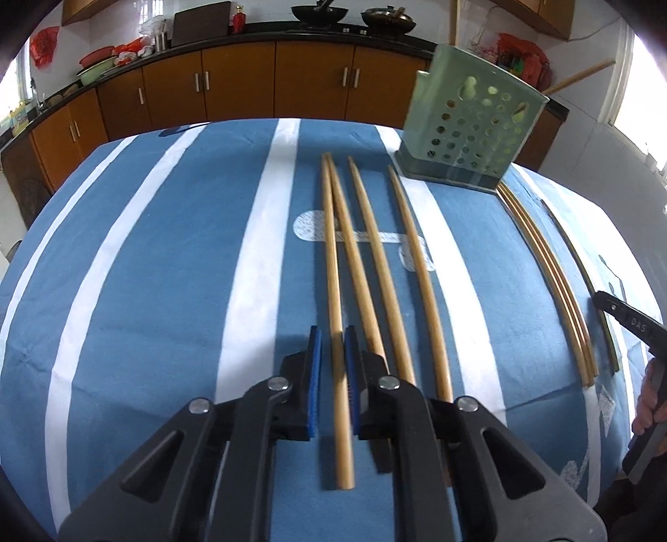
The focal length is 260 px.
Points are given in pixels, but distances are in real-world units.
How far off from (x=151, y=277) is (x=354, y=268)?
0.134 m

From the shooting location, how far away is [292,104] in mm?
1111

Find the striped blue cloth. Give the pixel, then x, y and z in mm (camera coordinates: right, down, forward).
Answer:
[167, 271], at (-108, 0, 143)

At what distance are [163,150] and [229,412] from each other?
0.313 m

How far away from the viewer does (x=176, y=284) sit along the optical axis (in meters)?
0.138

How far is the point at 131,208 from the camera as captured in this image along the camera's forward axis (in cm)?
17.5

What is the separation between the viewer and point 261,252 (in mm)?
161

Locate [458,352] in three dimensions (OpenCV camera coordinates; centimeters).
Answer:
(7.4, 4.8, 13.3)

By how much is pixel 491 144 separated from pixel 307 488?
311mm

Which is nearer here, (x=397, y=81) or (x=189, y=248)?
(x=189, y=248)

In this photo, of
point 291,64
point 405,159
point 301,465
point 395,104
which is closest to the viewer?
point 301,465

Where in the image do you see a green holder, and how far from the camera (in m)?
(471, 138), 0.200 m

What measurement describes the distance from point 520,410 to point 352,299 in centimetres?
13.2

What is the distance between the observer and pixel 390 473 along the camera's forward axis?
0.091 m

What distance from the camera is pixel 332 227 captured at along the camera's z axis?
177 mm

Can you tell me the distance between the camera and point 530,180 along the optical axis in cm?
32.3

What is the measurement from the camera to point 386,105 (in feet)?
3.736

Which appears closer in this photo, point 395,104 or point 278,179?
point 278,179

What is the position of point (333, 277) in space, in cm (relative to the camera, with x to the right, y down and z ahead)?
(0.0, 0.3, 15.2)
